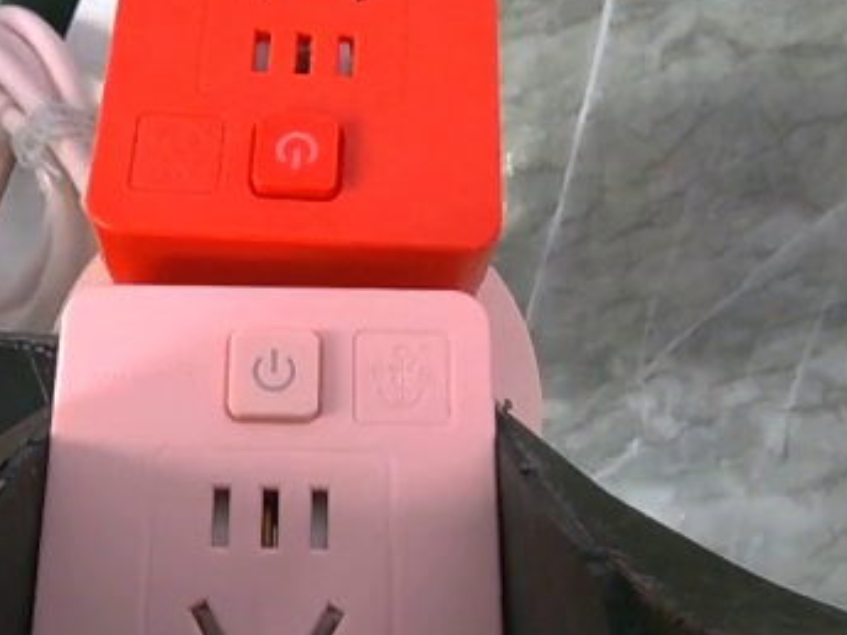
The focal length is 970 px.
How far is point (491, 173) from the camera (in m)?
0.131
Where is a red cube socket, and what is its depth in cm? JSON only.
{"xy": [299, 121], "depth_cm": 13.0}
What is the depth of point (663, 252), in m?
0.272
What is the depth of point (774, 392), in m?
0.261
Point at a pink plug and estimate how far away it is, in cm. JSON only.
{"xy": [272, 535], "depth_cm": 12.4}
